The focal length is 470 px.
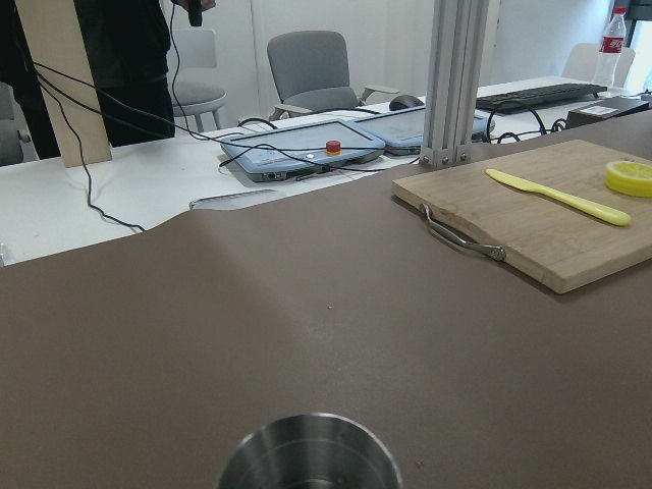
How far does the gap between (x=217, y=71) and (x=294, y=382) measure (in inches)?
86.44

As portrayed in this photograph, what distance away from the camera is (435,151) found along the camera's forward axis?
63.1cm

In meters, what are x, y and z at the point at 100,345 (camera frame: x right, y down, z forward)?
(-0.175, 0.076, 0.367)

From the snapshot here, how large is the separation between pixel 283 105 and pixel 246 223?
4.916 ft

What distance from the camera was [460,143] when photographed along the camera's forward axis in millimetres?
615

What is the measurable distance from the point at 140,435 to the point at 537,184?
498 millimetres

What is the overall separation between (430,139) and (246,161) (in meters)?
0.409

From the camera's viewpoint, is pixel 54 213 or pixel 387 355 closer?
pixel 387 355

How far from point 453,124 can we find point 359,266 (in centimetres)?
25.8

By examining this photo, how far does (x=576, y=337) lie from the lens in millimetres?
368

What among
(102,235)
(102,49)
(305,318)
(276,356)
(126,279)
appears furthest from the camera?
(102,49)

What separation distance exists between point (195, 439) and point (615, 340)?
0.316 m

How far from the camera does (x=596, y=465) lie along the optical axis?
275 millimetres

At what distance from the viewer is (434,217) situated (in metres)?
0.530

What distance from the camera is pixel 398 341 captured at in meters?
0.368

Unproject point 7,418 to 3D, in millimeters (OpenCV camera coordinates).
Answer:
(-208, 112, 308)

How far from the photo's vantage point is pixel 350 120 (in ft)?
3.753

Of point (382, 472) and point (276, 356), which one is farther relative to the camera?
point (276, 356)

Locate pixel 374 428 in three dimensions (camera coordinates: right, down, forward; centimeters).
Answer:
(3.0, 11.4, 29.9)

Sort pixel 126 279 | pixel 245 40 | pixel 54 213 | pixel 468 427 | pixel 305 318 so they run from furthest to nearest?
1. pixel 245 40
2. pixel 54 213
3. pixel 126 279
4. pixel 305 318
5. pixel 468 427

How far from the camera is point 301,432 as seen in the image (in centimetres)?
29.6

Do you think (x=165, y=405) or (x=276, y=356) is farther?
(x=276, y=356)

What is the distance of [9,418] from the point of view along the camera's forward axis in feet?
1.010
